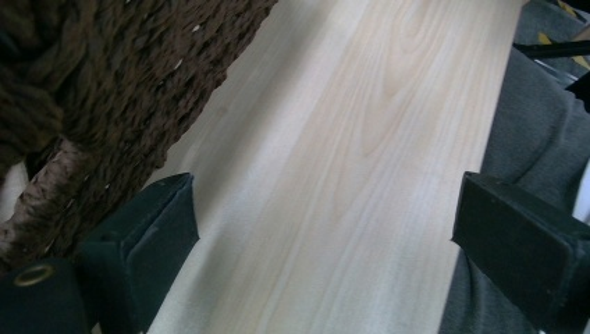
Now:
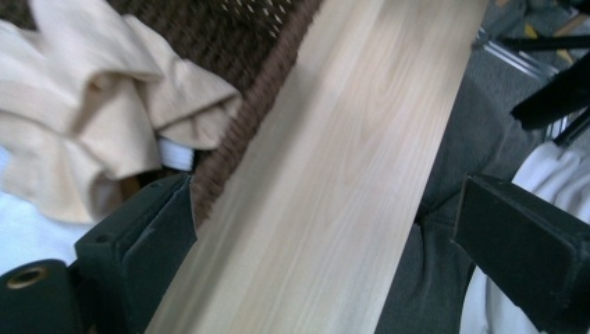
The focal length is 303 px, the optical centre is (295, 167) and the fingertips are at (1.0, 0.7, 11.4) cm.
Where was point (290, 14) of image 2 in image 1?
out of view
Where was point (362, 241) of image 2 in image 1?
[392, 245]
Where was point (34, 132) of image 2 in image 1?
out of view
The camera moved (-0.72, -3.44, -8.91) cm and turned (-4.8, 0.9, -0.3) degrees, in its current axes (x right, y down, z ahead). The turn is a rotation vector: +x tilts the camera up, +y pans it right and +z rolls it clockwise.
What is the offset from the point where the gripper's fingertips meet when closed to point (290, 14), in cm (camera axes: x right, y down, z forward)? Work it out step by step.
Same point in image 1: out of view, so can't triangulate
Depth ≈ 21.4 cm
Right of the camera = (x − centre x) × depth / focal length = (290 − 295) × 21.4 / 303 = -0.4 cm
Down from the camera = (y − centre y) × depth / focal length = (14 − 167) × 21.4 / 303 = -10.8 cm
Offset = (right, down, depth) − fingertips = (-0.4, -10.8, 21.4) − (1.0, 0.7, 11.4) = (-1.4, -11.5, 10.0) cm
Between the fingers? no
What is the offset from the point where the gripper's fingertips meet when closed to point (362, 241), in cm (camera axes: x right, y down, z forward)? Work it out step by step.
Same point in image 1: (392, 245)
Lens distortion: small
Corrected for the turn = (392, 245) rotated by (4.8, -0.9, 0.3) degrees = (385, 219)
Parallax in x = 385 − 362 = 23 px
Pixels from centre = 385 − 295 = 90 px
Depth = (focal length × move right − pixels from centre × move ahead) / parallax = (303 × (-0.72) − 90 × (-8.91)) / 23 = (-218.16 − (-801.9)) / 23 = 583.74 / 23 = 25.4 cm
Right of the camera = (x − centre x) × depth / focal length = (362 − 295) × 25.4 / 303 = 5.6 cm
Down from the camera = (y − centre y) × depth / focal length = (241 − 167) × 25.4 / 303 = 6.2 cm
Offset = (right, down, depth) − fingertips = (5.6, 6.2, 25.4) − (1.0, 0.7, 11.4) = (4.6, 5.5, 14.0) cm
Between the fingers? no
